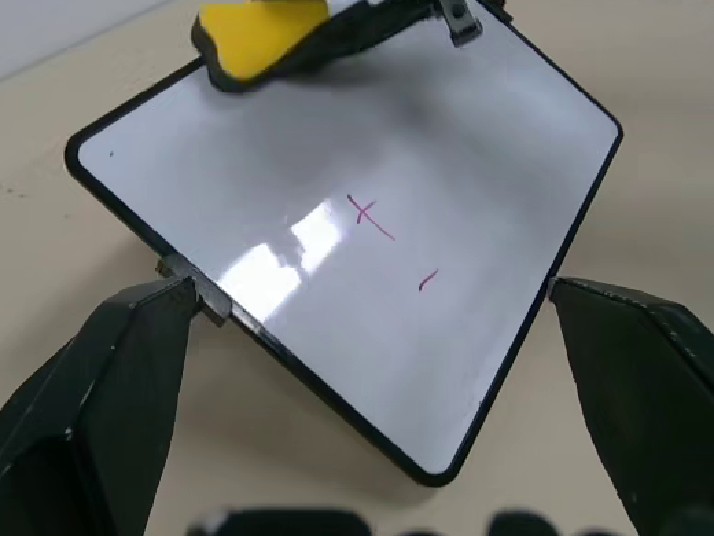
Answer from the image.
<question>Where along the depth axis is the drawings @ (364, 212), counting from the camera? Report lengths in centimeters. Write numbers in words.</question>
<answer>Twenty-four centimetres</answer>
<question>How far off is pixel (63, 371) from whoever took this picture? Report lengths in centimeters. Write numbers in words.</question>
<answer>Six centimetres</answer>
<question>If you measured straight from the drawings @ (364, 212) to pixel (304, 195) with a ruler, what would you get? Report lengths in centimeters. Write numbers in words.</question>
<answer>Three centimetres</answer>
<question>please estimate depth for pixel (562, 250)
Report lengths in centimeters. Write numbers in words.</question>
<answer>Twenty-nine centimetres</answer>
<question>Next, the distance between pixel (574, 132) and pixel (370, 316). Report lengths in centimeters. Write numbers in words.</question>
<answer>Twenty-one centimetres</answer>
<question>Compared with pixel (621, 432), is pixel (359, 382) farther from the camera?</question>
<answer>Yep</answer>
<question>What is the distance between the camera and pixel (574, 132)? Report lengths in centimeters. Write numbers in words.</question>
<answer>Thirty-four centimetres</answer>
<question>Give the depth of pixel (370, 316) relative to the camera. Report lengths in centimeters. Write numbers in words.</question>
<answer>Twenty-three centimetres</answer>
